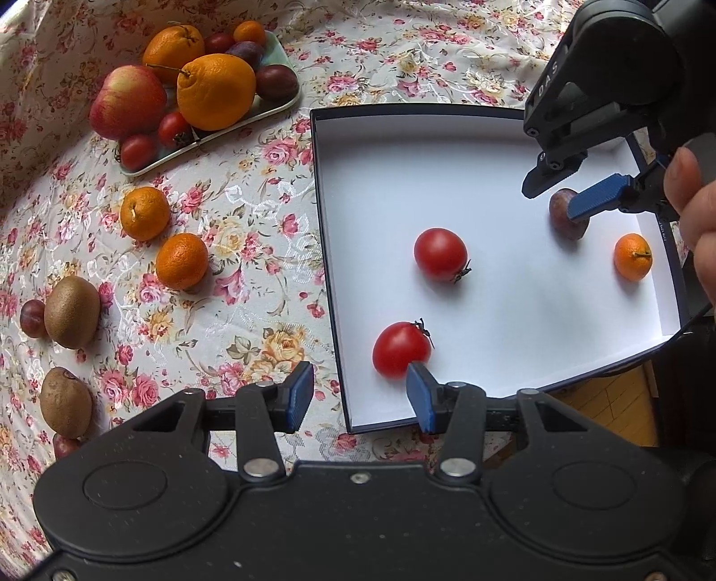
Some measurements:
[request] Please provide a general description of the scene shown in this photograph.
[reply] Various fruits and tomatoes are arranged on a floral-patterned cloth, some in a small pale tray, some in a shallow white box with dark edges, and others directly on the cloth. A dark gripper with blue-tipped jaws occupies the bottom of the view. A second dark gripper with a blue tip reaches in from the upper right, where part of a human hand is also visible.
[request] Give me the depth of the apple @ (127,102). Give it in centimeters.
[reply] about 19.5 cm
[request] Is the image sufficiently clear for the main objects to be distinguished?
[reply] Yes, the image is reasonably sharp and adequately lit, so the main objects can be distinguished.
[request] What's the straight distance from the white box @ (492,313) over to the pale green tray @ (270,109)? Give it in centimeters.
[reply] about 25.1 cm
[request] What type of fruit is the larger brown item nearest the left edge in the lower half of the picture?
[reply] A kiwi
[request] How far is the point @ (250,268) from where the picture was taken? Give it in centimeters.
[reply] about 22.9 cm
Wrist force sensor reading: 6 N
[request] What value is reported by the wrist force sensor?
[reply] The wrist force sensor reports a value of 6 N.
